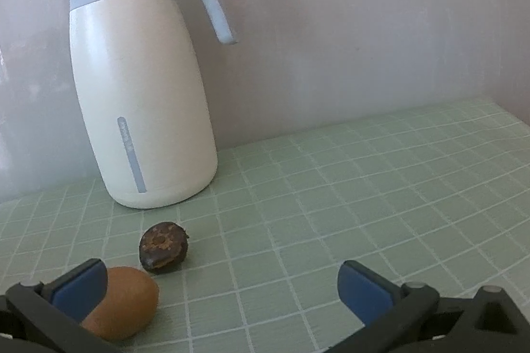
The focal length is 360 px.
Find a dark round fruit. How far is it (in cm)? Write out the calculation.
Location: (163, 245)
Endpoints: (139, 247), (188, 247)
Span in pixels = 188 − 139 = 49 px
Physical span ≈ 3.9 cm
Distance from the camera = focal length × physical span / span in pixels = 360 × 3.9 / 49 = 28.7 cm
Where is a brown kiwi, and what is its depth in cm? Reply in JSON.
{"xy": [126, 308], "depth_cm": 20.4}
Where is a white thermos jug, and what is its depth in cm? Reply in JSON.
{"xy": [135, 78], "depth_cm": 30.0}
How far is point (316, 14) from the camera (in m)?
0.407
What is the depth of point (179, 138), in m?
0.334
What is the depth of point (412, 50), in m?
0.437
